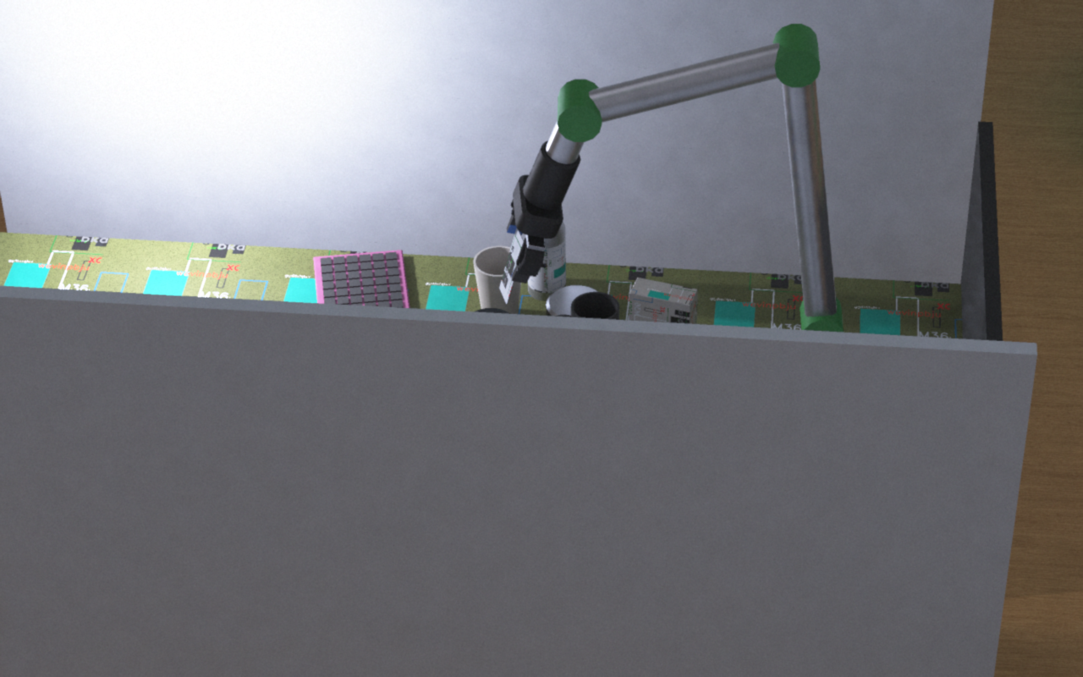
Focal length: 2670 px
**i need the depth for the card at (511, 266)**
Approx. 11.2ft

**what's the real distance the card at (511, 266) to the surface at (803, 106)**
Approx. 1.5ft

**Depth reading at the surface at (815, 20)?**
Approx. 12.6ft

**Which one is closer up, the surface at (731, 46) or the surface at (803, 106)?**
The surface at (803, 106)

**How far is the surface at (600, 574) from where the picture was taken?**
Approx. 10.3ft

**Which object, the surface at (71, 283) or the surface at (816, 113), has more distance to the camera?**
The surface at (71, 283)

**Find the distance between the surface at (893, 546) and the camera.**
Approx. 10.0ft

